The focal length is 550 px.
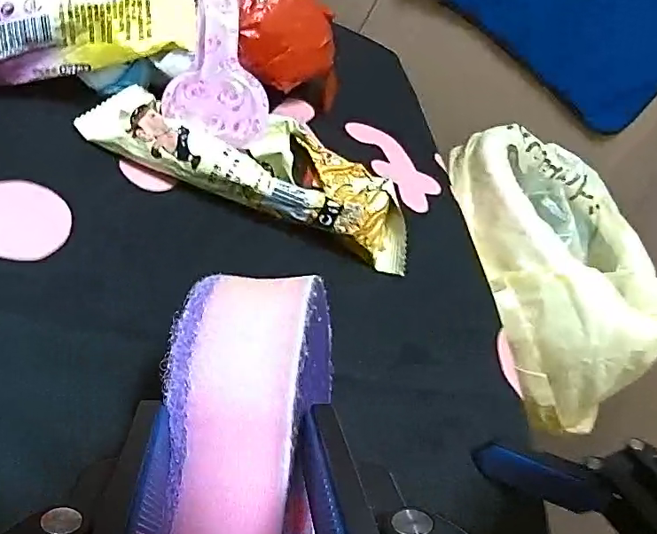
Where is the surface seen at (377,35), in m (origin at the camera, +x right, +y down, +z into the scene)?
(0.052, -0.216, 0.483)

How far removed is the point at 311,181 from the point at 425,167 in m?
0.136

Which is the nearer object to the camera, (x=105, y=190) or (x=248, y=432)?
(x=248, y=432)

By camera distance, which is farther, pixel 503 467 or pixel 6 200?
pixel 503 467

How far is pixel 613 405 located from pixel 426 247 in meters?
0.461

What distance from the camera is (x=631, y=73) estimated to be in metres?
0.536

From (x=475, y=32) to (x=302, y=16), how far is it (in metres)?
0.278

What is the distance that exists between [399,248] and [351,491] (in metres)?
0.180

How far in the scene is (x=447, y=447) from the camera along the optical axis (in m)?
0.219

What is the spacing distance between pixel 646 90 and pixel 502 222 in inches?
14.72

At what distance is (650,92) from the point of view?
55.9cm

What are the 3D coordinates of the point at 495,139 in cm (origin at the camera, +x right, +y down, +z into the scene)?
(13.9, -10.2, 42.5)

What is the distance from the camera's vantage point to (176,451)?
0.106m

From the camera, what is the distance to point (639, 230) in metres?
0.616

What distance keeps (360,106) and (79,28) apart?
0.688 ft

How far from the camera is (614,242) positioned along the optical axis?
49.0 cm

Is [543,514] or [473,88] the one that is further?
[473,88]

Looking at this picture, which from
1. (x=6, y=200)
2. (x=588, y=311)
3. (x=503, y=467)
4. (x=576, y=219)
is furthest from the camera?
(x=576, y=219)

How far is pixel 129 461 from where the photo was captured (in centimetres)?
9.0

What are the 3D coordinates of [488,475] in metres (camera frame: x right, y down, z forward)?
(0.072, 0.089, 0.220)

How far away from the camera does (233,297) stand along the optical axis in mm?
129

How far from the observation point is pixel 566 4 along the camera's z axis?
46.9cm

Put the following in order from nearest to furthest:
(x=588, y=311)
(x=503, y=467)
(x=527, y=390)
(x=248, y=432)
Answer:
1. (x=248, y=432)
2. (x=503, y=467)
3. (x=588, y=311)
4. (x=527, y=390)
